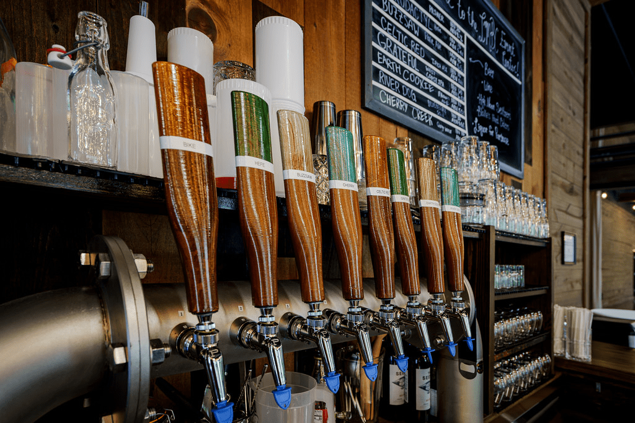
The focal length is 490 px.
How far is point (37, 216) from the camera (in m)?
0.710
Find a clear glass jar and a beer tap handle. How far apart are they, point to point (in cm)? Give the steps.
Clear glass jar: pixel (91, 96), depth ~ 61.4 cm
Beer tap handle: pixel (260, 222), depth ~ 61.3 cm
Difference in the image plane ~ 26.4 cm
Depth difference = 61.4 - 61.3 = 0.1 cm
Distance = sqrt(difference in the image plane**2 + depth difference**2) = sqrt(26.4**2 + 0.1**2) = 26.4 cm
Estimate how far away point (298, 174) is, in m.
0.672
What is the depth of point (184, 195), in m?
0.539
